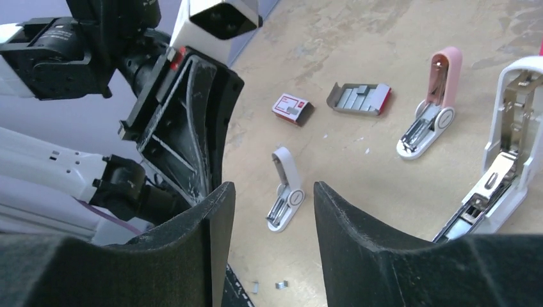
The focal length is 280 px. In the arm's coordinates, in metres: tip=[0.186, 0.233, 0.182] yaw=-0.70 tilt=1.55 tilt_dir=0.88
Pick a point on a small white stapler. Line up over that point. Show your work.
Small white stapler: at (291, 195)
Going straight down, the gripper lands at: (392, 262)
Gap right in the picture ~ -0.095 m
Gap up in the picture ~ 0.094 m
Picture right, in the arm's axes = (cos(yaw), sin(yaw)) = (cos(-0.70), sin(-0.70)) = (0.765, -0.644)
Picture up, in the arm's axes = (-sin(yaw), cos(yaw)) = (0.644, 0.765)
Move = gap right * picture right + gap up * picture up = -0.095 * (0.765, -0.644) + 0.094 * (0.644, 0.765) = (-0.012, 0.133) m
New position = tip + move = (0.186, 0.233) + (-0.012, 0.133) = (0.174, 0.366) m
Distance to move = sqrt((-0.012)**2 + 0.133**2) = 0.134 m
Lined up to begin with (within 0.02 m)? 0.134 >= 0.02, so no
